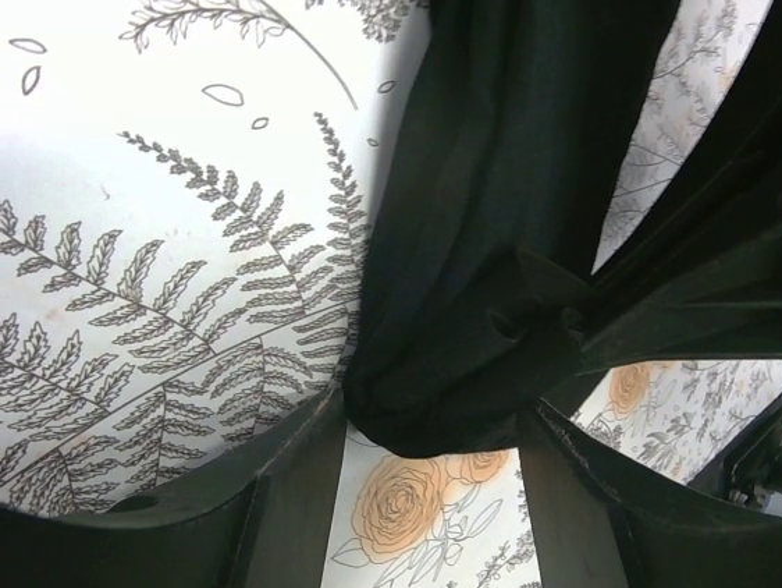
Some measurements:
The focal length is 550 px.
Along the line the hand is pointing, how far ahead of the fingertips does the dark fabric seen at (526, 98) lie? ~7.1 cm
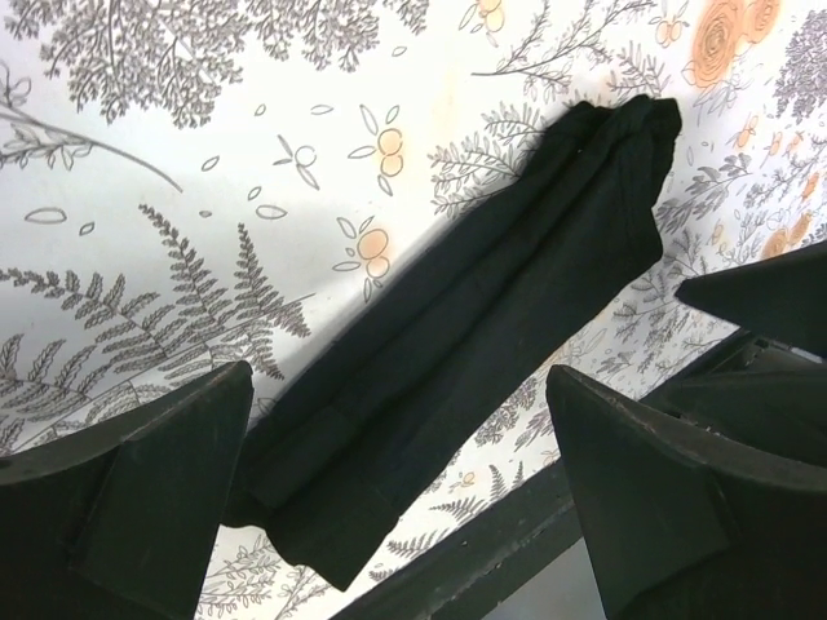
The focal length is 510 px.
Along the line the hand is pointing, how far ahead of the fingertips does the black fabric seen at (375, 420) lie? ~1.7 cm
